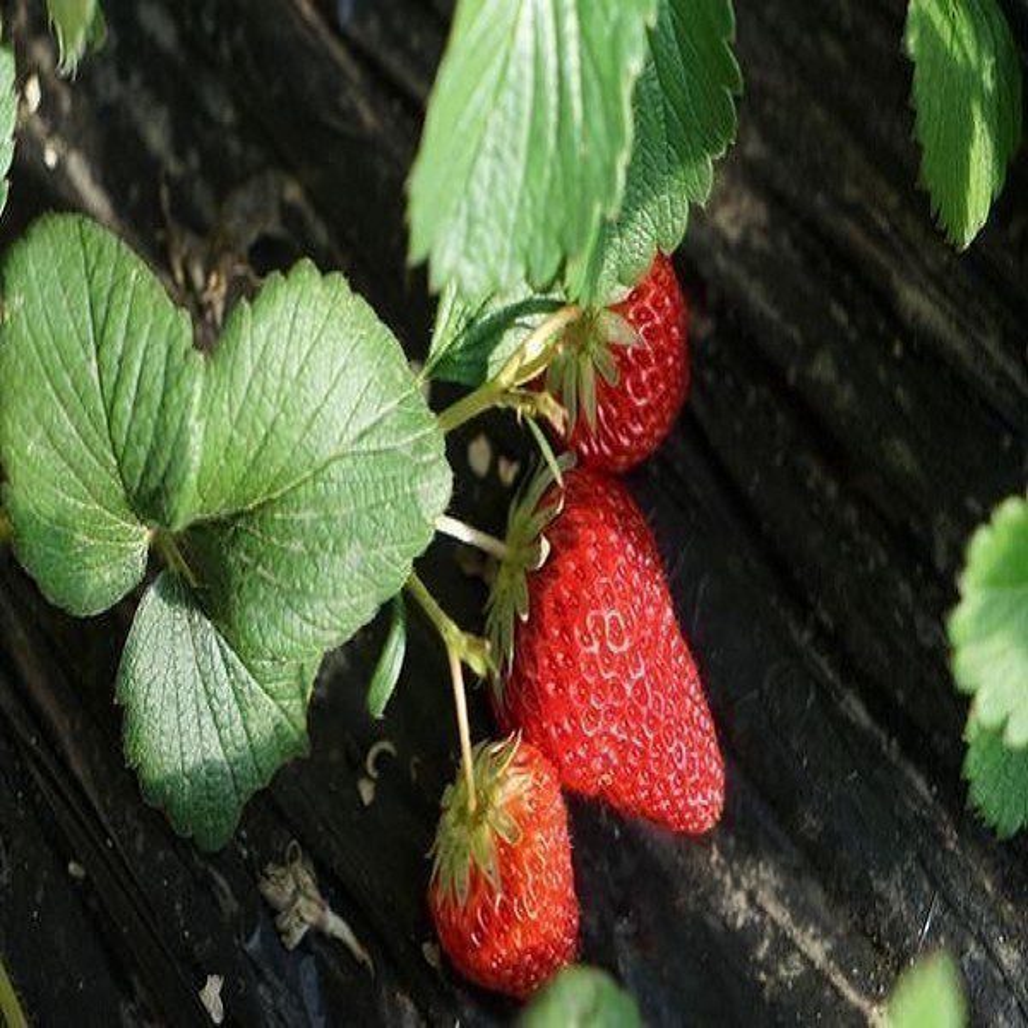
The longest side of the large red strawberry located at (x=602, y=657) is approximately 0.047 m.
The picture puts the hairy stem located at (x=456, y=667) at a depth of 0.369 m.
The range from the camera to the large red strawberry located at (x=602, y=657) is 0.367 m.
